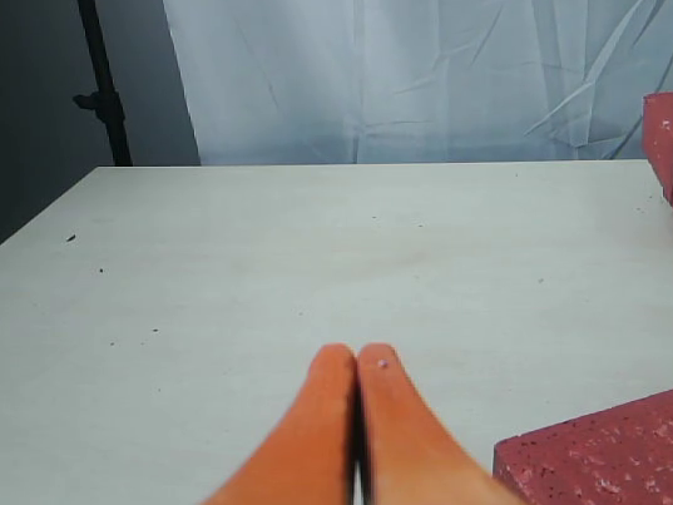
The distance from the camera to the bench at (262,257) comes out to 54 cm.
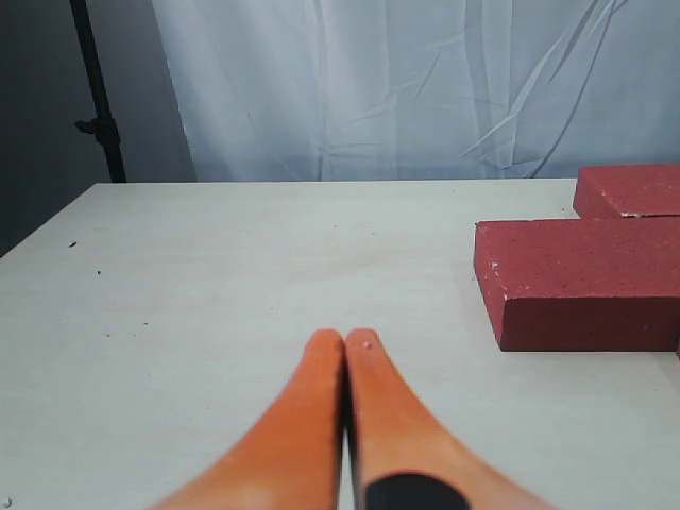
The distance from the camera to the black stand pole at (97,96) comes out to 73 cm.
